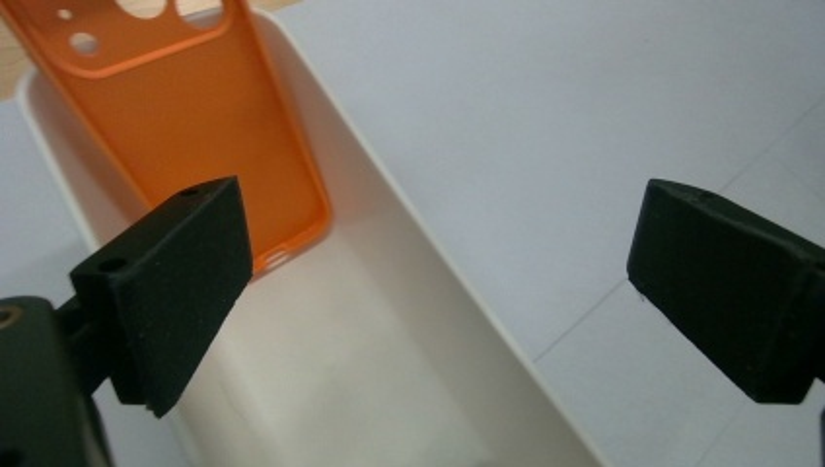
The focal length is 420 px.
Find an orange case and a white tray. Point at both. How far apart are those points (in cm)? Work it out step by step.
Orange case: pixel (164, 82), depth ≈ 16.5 cm
White tray: pixel (364, 372), depth ≈ 21.1 cm
Offset in the image plane ≈ 14.8 cm
Depth offset = 21.1 − 16.5 = 4.6 cm
Total distance = √(offset in the image plane² + depth offset²) = √(14.8² + 4.6²) = 15.5 cm
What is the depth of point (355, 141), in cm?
16.2
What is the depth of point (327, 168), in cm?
20.7
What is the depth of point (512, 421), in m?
0.17
